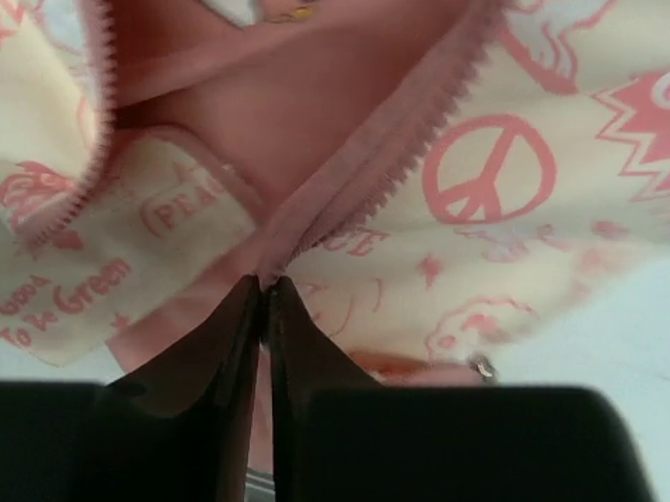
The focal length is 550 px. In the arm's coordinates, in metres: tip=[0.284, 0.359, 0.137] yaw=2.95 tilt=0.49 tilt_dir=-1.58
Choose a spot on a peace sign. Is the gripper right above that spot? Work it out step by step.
Peace sign: pixel (473, 200)
Spot straight below the gripper: (302, 165)
Error right in the image ≈ 0.076 m
Error up in the image ≈ -0.010 m
Image right, in the arm's axes = (cos(yaw), sin(yaw)) = (cos(2.95), sin(2.95)) = (-0.982, 0.190)
Image up, in the arm's axes = (-sin(yaw), cos(yaw)) = (-0.190, -0.982)
Move = error right × image right + error up × image up = 0.076 × (-0.982, 0.190) + (-0.010) × (-0.190, -0.982) = (-0.073, 0.024) m
Goal = tip + move = (0.284, 0.359) + (-0.073, 0.024) = (0.211, 0.383) m
Length of the move = √((-0.073)² + 0.024²) = 0.077 m
Lined up (within 0.02 m)? 0.077 ≥ 0.02, so no
